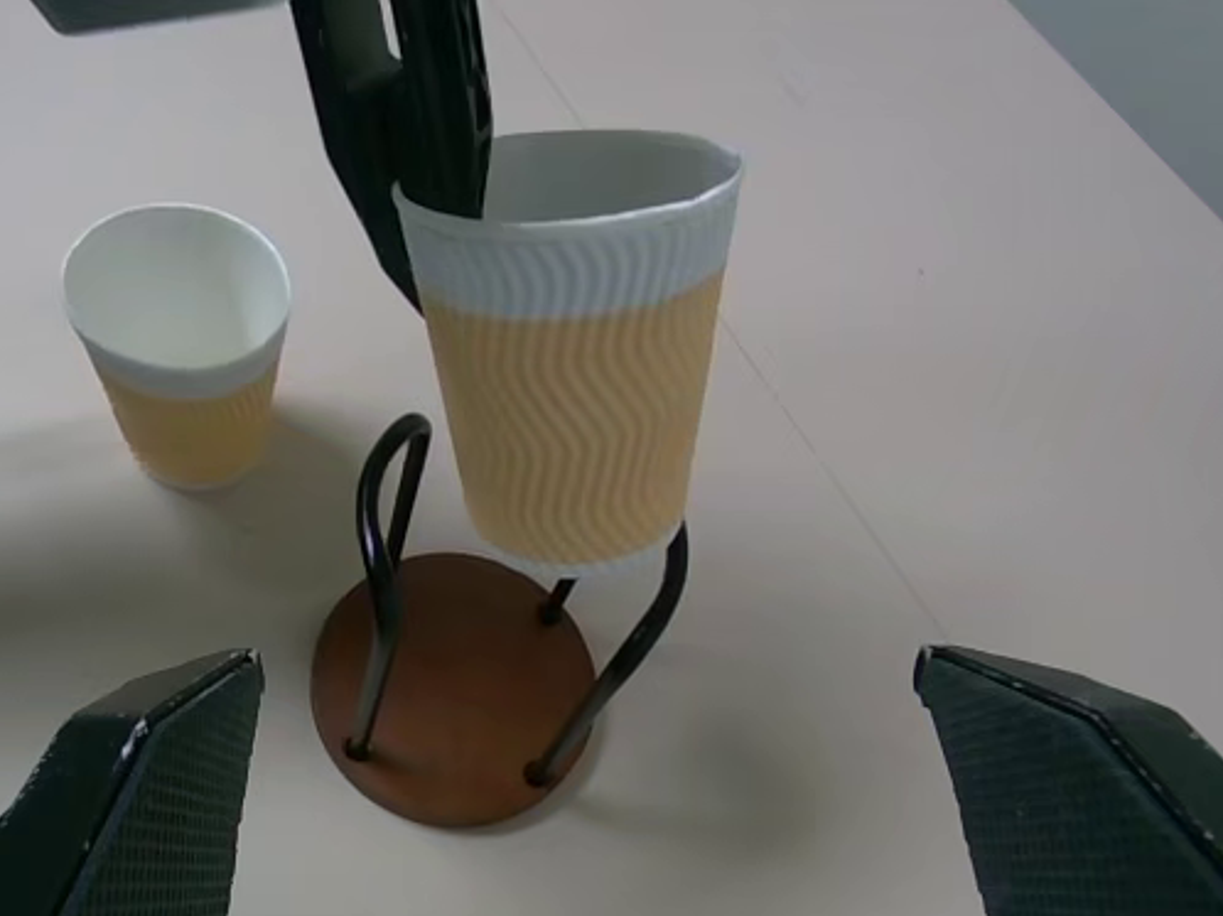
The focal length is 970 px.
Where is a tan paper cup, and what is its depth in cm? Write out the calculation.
Pixel: (175, 286)
Edges: (176, 205), (176, 487)
Apparent size = 487 - 205 = 282 px
Real size ≈ 10.1 cm
Distance from the camera = focal length * real size / apparent size = 970 * 10.1 / 282 = 34.7 cm
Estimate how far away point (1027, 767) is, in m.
0.083
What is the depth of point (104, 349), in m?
0.303
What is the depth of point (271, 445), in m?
0.391
